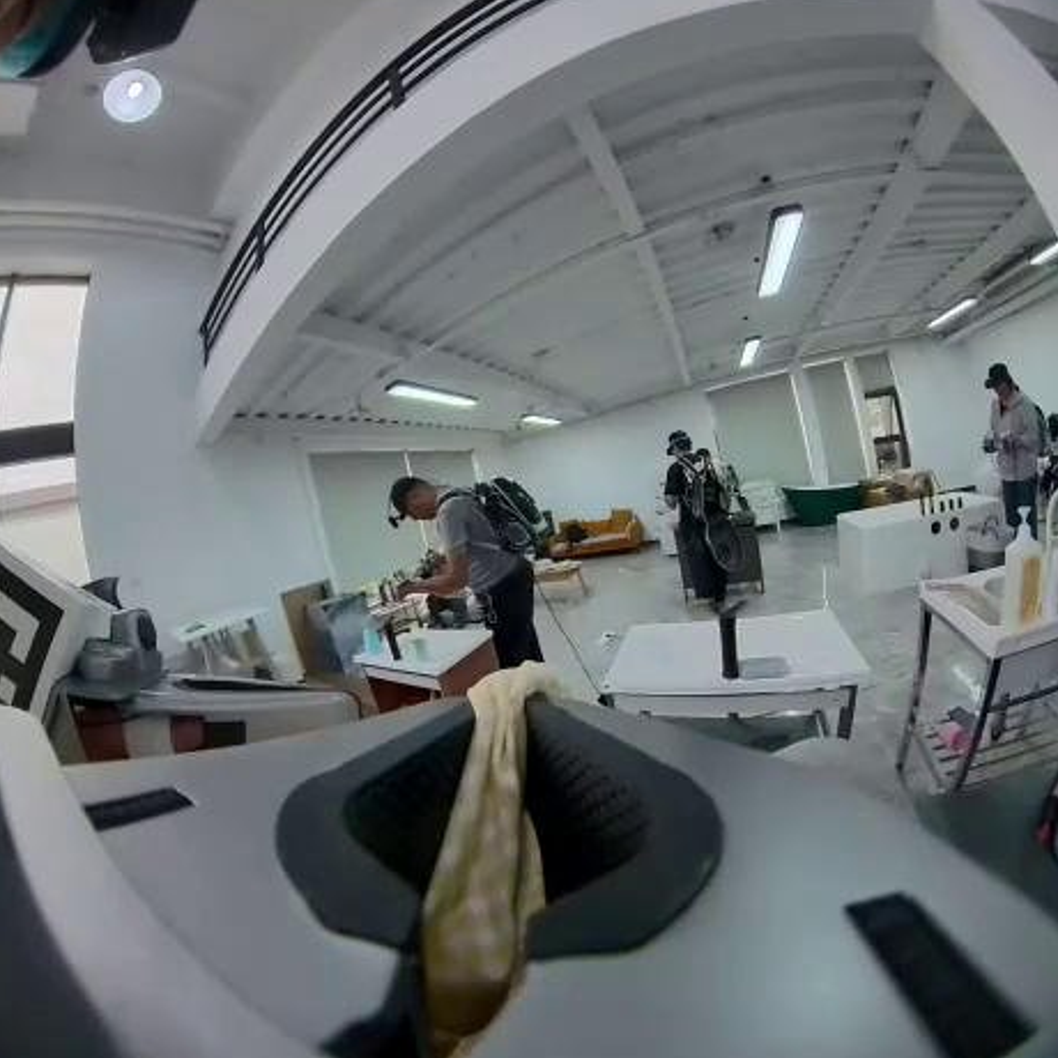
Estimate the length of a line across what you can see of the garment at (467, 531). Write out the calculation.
Actual span ≈ 47.4 cm
Edge pixels: (444, 497), (500, 578)
Span in pixels = √((500 - 444)² + (578 - 497)²) = 98 px
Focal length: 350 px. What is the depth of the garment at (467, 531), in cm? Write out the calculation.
Distance = focal length × actual span / span in pixels = 350 × 47.4 / 98 = 169.3 cm
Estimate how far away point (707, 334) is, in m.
3.549
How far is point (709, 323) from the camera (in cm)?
323.2
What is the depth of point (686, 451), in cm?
280.3
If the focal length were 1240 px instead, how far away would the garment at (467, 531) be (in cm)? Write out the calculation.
Distance = focal length × actual span / span in pixels = 1240 × 47.4 / 98 = 599.8 cm
